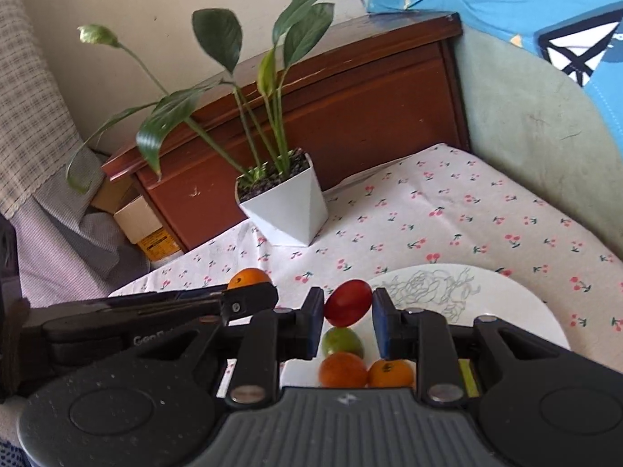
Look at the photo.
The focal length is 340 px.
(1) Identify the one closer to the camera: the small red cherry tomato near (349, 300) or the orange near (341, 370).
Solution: The small red cherry tomato
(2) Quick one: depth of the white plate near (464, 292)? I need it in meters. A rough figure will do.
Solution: 0.25 m
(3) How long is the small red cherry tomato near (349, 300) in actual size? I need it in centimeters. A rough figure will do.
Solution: 2 cm
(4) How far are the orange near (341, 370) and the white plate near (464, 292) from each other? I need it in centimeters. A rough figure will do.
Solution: 11 cm
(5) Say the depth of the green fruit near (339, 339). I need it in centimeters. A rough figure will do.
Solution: 23 cm
